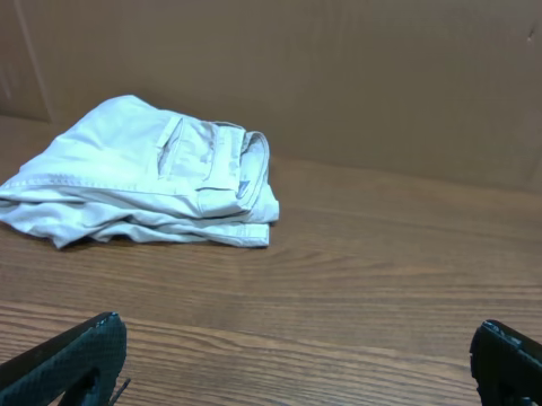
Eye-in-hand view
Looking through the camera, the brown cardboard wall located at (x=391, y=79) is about twenty-one inches away.
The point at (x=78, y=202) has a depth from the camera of fifteen inches.
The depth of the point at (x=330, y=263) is fifteen inches.
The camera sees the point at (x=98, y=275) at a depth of thirteen inches.
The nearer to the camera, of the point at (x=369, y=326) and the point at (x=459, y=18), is the point at (x=369, y=326).
